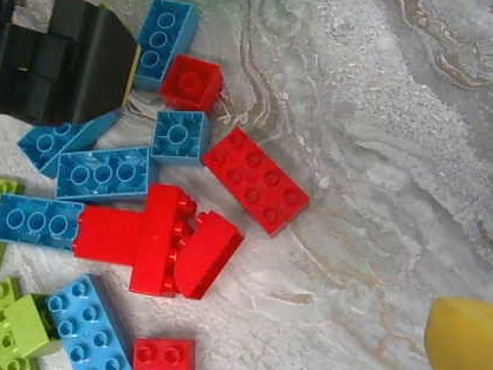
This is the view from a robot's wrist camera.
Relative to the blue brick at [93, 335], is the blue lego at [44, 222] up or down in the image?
Up
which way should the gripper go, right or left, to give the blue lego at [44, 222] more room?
Right
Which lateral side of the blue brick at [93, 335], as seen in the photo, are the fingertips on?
Right
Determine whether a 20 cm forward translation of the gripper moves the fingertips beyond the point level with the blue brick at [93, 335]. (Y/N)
Y
